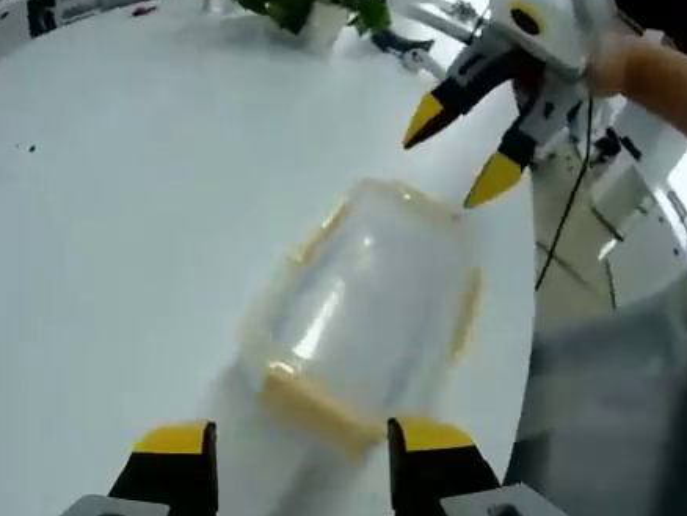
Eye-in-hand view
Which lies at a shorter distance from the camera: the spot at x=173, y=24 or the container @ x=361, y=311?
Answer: container @ x=361, y=311
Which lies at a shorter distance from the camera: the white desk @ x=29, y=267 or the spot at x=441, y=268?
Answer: white desk @ x=29, y=267
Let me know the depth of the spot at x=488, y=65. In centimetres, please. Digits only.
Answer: 21.1
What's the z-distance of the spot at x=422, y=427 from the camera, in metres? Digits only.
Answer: 0.098
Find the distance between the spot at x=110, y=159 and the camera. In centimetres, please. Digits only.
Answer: 27.3
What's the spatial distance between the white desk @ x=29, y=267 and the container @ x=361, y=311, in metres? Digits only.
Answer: 0.284
